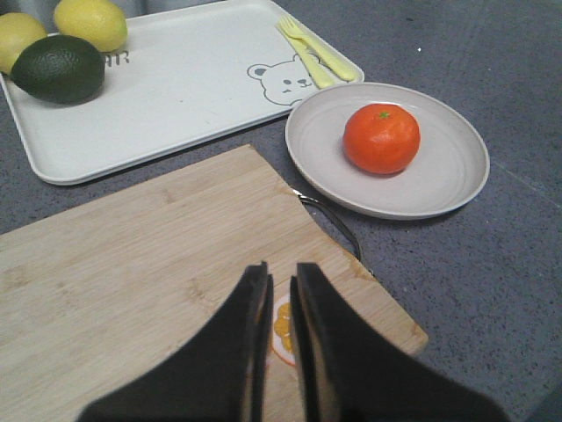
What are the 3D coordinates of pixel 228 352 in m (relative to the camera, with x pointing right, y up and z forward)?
(-0.009, -0.028, 0.075)

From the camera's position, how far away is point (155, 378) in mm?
67

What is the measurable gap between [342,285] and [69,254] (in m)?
0.204

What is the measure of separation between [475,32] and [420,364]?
0.702 meters

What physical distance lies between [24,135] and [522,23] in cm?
72.0

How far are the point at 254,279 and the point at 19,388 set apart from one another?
0.229 meters

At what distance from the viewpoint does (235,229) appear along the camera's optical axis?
35.0 centimetres

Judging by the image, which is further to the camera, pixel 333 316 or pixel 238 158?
pixel 238 158

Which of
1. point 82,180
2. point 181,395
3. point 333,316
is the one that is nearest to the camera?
point 181,395

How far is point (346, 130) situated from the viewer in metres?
0.422

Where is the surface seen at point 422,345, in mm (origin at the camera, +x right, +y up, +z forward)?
(96, -104, 294)

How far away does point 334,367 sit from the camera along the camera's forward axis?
0.232ft

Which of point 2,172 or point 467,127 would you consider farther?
point 467,127

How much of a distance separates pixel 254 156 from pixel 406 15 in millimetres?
429

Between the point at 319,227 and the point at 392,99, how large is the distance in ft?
0.702

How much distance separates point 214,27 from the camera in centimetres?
60.5

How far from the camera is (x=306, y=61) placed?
0.551m

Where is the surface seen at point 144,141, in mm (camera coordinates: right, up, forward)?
(-138, 50, 433)

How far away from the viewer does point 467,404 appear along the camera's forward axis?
61mm

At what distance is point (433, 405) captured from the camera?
0.061 m

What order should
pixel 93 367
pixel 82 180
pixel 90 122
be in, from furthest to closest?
pixel 90 122 > pixel 82 180 > pixel 93 367

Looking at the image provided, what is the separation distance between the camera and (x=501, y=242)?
382 mm

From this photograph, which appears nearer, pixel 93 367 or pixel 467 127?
pixel 93 367
